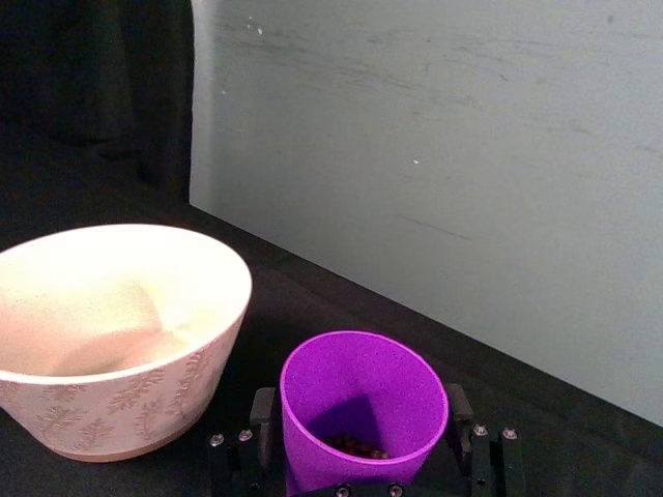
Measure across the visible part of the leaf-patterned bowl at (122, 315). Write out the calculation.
Actual size ~ 13.3 cm
Edges: (125, 225), (125, 458)
Size in pixels = 458 - 225 = 233 px
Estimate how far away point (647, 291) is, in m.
0.507
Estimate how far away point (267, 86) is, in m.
0.717
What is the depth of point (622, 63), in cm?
44.7
